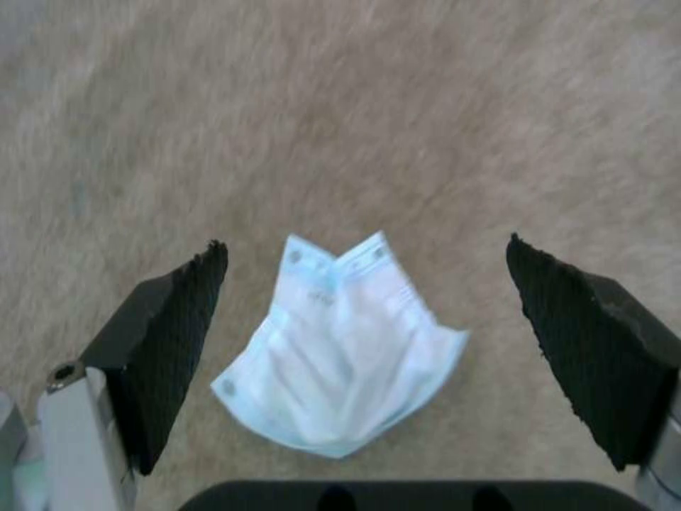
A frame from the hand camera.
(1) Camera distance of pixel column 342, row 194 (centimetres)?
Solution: 25.5
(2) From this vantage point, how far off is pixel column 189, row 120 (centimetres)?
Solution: 30.3
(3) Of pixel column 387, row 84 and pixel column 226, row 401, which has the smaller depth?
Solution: pixel column 226, row 401
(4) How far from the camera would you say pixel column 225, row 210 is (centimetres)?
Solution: 26.4
